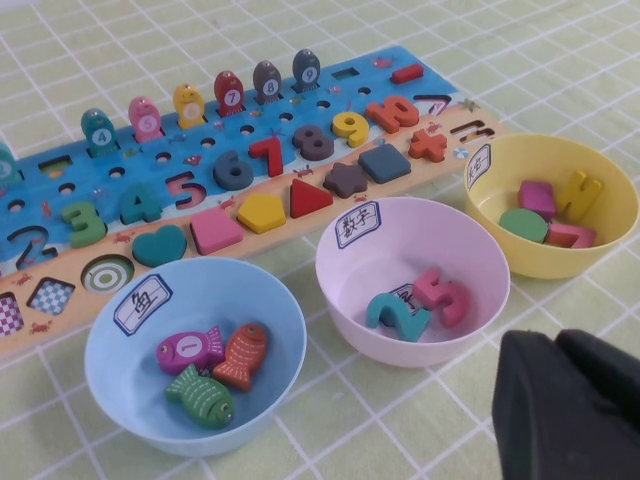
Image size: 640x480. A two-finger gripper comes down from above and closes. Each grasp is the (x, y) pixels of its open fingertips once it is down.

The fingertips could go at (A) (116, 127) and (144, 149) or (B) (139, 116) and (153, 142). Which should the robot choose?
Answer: B

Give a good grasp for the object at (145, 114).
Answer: [[127, 138], [161, 119]]

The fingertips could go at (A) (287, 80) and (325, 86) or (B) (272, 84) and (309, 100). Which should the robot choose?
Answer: A

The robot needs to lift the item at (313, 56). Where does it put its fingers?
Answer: [[274, 73], [337, 93]]

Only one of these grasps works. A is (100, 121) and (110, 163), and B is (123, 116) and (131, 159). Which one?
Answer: A

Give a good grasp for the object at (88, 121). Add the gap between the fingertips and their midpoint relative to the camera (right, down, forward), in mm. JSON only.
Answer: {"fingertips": [[75, 151], [127, 132]], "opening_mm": 43, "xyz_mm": [-177, -84, 492]}

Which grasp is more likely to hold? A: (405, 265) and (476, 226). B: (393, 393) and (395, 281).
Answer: B

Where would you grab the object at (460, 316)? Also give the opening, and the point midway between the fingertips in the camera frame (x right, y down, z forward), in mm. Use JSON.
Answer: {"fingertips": [[396, 283], [506, 347]], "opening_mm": 81, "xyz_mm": [82, 44, 395]}

